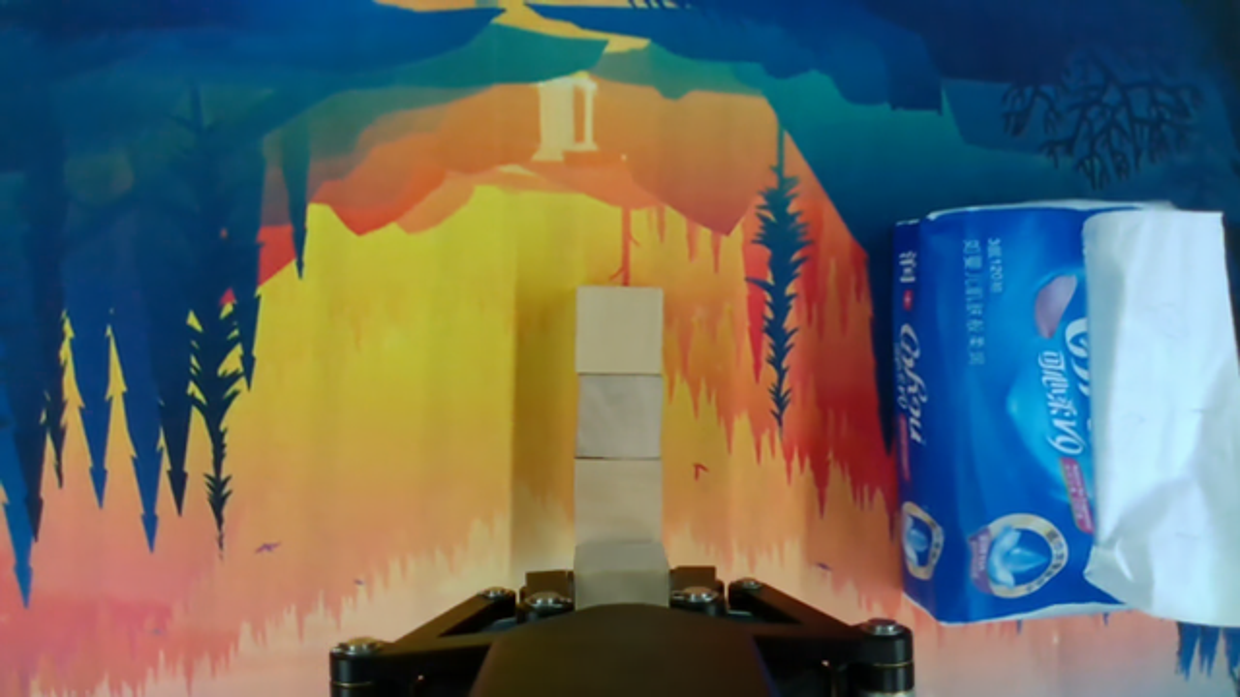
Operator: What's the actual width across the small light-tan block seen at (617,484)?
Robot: ~1 inch
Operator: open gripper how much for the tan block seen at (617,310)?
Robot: ~1 inch
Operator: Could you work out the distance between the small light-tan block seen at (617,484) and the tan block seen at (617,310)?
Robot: ~2 inches
